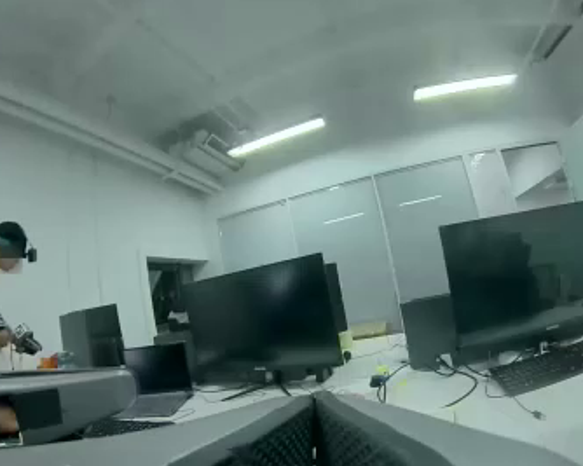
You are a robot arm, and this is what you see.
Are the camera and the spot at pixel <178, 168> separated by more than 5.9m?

No

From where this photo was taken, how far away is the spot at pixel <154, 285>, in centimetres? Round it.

~341cm

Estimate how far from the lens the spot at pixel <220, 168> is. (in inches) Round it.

~163in

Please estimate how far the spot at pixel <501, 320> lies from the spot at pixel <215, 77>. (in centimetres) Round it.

~355cm

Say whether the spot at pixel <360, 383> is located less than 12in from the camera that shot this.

No

